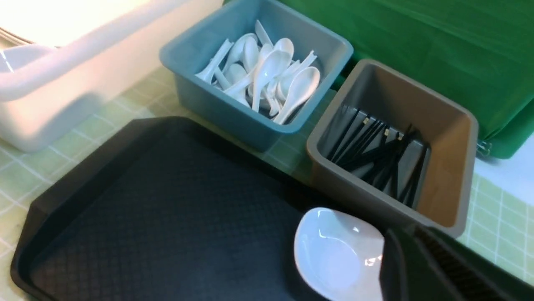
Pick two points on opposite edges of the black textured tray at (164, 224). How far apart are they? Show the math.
Physical size ≈ 38.7 cm
Edge pixels: (29, 209), (342, 209)
Size in pixels = 342 − 29 = 313 px
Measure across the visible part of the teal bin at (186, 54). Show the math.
Physical size ≈ 22.7 cm
Edge pixels: (190, 28), (317, 104)
Size in pixels = √((317 − 190)² + (104 − 28)²) = 148 px
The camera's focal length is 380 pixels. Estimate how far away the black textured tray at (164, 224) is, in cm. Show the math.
Distance = focal length × physical size / size in pixels = 380 × 38.7 / 313 = 47.0 cm
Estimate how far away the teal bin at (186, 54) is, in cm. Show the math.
Distance = focal length × physical size / size in pixels = 380 × 22.7 / 148 = 58.3 cm
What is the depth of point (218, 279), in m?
0.436
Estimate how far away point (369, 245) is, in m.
0.490
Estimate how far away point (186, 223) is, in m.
0.480
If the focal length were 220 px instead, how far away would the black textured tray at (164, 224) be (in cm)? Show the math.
Distance = focal length × physical size / size in pixels = 220 × 38.7 / 313 = 27.2 cm
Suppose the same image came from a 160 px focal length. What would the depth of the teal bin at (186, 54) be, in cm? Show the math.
Distance = focal length × physical size / size in pixels = 160 × 22.7 / 148 = 24.5 cm
